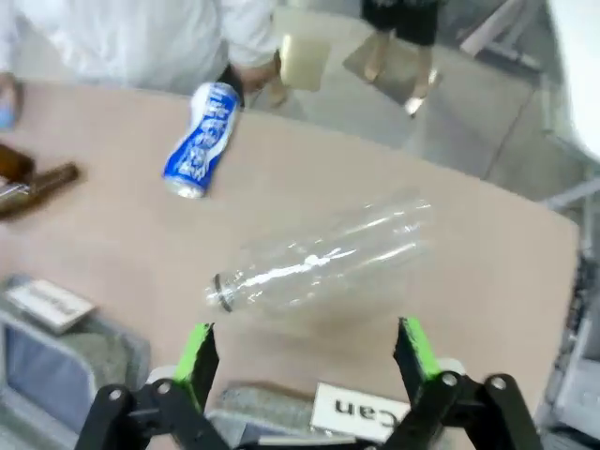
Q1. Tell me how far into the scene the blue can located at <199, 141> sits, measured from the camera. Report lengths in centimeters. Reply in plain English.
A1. The distance between the lens and the blue can located at <199, 141> is 35.9 centimetres.

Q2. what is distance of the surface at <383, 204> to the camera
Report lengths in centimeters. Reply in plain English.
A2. The distance from the camera to the surface at <383, 204> is 37.8 centimetres.

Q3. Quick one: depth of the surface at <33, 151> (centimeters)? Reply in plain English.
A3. In this image, the depth of the surface at <33, 151> is roughly 42.2 centimetres.

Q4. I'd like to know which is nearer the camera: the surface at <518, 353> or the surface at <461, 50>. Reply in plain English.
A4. Comparing how far the surface at <518, 353> and the surface at <461, 50> are from the camera, the nearer is the surface at <518, 353>.

